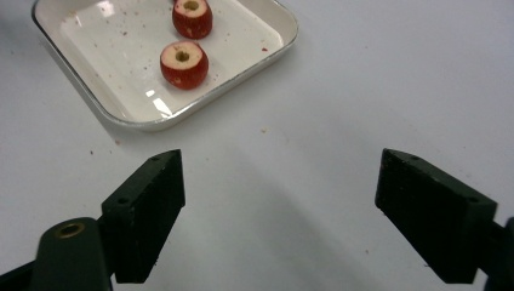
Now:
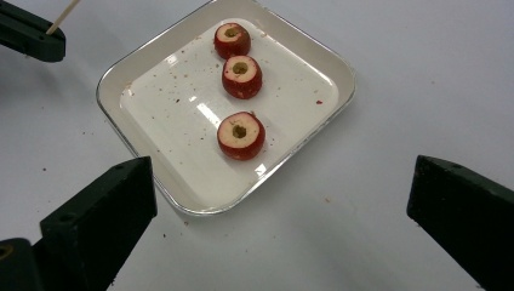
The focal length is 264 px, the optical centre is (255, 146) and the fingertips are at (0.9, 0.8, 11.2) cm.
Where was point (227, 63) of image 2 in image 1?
[178, 0]
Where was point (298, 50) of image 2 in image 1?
[251, 6]
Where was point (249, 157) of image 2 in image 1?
[190, 85]
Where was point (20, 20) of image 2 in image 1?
out of view
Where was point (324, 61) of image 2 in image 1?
[272, 14]
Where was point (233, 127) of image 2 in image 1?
[177, 52]
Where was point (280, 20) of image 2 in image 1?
out of view
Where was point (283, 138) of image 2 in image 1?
[226, 74]
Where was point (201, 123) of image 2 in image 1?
[147, 55]
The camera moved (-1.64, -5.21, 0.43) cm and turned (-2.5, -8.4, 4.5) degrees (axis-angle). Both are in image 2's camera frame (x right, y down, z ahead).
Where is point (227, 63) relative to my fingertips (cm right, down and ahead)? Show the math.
In image 1: (178, 0)
Lens distortion: small
Corrected for the turn = (178, 0) rotated by (2.5, 8.4, -4.5) degrees = (206, -5)
Shift in y = -5 - 63 = -68 px
Pixels from centre = -5 - 146 = -151 px
Depth = (focal length * move down - pixels from centre * move ahead) / shift = (264 * (-5.21) - (-151) * 0.43) / (-68) = (-1375.44 - (-64.93)) / (-68) = -1310.51 / (-68) = 19.3 cm
Right of the camera = (x - centre x) * depth / focal length = (227 - 255) * 19.3 / 264 = -2.0 cm
Down from the camera = (y - centre y) * depth / focal length = (63 - 146) * 19.3 / 264 = -6.1 cm
Offset = (right, down, depth) - fingertips = (-2.0, -6.1, 19.3) - (0.9, 0.8, 11.2) = (-2.9, -6.9, 8.1) cm
Between the fingers? no
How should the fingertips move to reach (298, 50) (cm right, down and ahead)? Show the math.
In image 1: (251, 6)
Lens distortion: small
Corrected for the turn = (251, 6) rotated by (2.5, 8.4, -4.5) degrees = (278, -11)
Shift in y = -11 - 50 = -61 px
Pixels from centre = -11 - 146 = -157 px
Depth = (focal length * move down - pixels from centre * move ahead) / shift = (264 * (-5.21) - (-157) * 0.43) / (-61) = (-1375.44 - (-67.51)) / (-61) = -1307.93 / (-61) = 21.4 cm
Right of the camera = (x - centre x) * depth / focal length = (298 - 255) * 21.4 / 264 = 3.5 cm
Down from the camera = (y - centre y) * depth / focal length = (50 - 146) * 21.4 / 264 = -7.8 cm
Offset = (right, down, depth) - fingertips = (3.5, -7.8, 21.4) - (0.9, 0.8, 11.2) = (2.6, -8.6, 10.2) cm
Between the fingers? no
